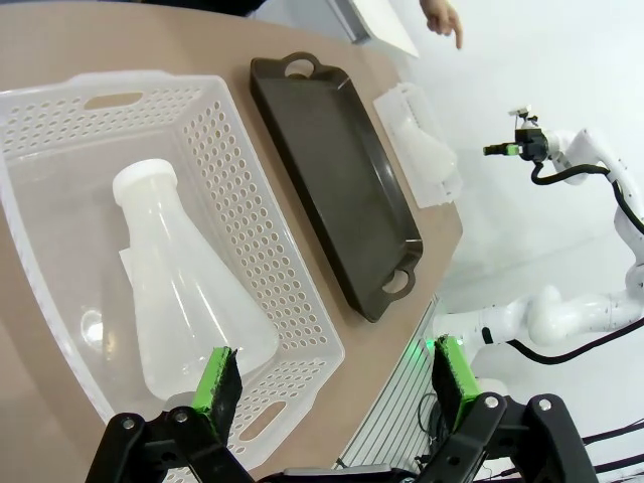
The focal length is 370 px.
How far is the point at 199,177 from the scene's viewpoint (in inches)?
13.35

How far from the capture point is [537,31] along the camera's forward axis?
4.113ft

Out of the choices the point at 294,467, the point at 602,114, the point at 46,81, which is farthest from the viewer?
the point at 602,114

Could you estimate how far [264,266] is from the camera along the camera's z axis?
33.6 centimetres

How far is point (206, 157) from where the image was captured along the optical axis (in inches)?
12.92

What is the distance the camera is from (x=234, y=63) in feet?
1.416

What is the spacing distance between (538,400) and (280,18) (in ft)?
3.977

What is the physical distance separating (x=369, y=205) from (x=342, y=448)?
1.257 ft

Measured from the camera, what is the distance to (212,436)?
0.085 meters

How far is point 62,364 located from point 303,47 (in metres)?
0.610

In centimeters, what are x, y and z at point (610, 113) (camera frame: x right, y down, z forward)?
(132.0, -60.9, 120.5)

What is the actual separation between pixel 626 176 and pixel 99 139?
103.0cm

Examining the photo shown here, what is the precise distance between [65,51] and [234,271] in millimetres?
278

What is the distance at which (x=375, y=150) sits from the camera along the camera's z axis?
0.663 m

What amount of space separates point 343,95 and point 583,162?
2.107ft

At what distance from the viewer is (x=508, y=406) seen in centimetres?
9.3

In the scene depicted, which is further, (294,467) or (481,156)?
(481,156)

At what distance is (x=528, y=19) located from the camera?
1253mm

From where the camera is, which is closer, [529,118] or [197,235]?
[197,235]

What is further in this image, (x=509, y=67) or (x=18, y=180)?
(x=509, y=67)

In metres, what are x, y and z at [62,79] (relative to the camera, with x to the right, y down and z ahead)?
(-0.229, -0.147, 0.240)

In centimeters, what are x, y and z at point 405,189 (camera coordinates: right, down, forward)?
(18.2, -12.4, 77.4)

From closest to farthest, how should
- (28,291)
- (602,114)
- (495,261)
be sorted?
(28,291) < (602,114) < (495,261)
